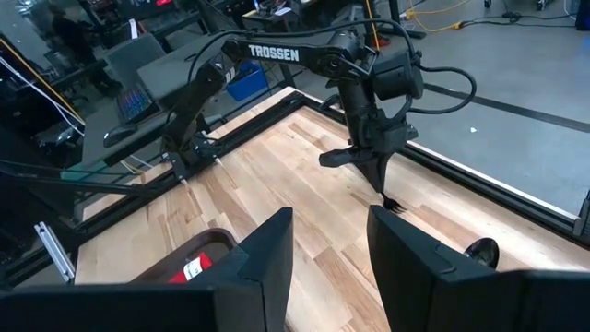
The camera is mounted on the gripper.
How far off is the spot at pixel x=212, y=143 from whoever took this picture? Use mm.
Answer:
899 mm
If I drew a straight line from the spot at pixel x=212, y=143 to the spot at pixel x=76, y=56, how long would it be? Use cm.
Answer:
364.2 cm
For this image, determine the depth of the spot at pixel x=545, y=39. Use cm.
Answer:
225.5 cm
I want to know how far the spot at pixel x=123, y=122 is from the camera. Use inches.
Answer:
42.2 in
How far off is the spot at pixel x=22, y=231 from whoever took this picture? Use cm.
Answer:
227.3 cm
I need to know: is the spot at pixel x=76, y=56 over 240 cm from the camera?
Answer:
Yes
